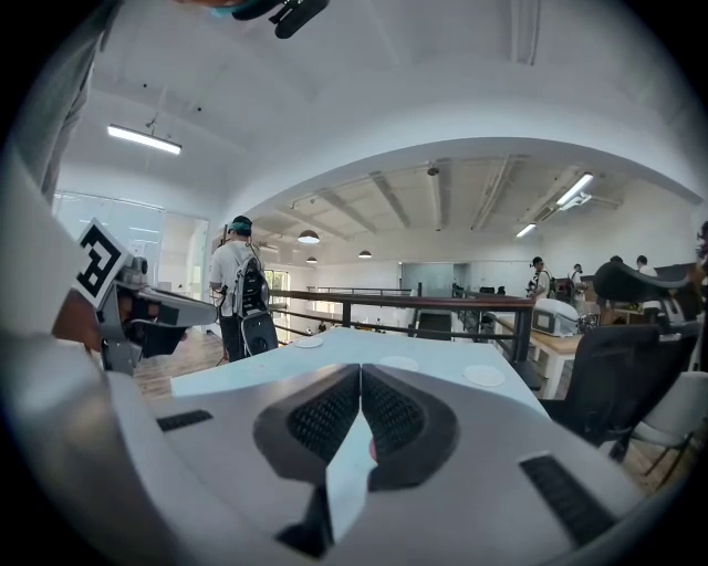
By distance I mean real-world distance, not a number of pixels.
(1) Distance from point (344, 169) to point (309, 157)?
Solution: 0.61 metres
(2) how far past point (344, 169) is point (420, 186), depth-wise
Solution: 2.59 metres
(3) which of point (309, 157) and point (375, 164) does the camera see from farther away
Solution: point (309, 157)
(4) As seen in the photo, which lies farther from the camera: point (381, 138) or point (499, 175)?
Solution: point (499, 175)
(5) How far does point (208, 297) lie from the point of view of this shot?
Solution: 2.89 metres
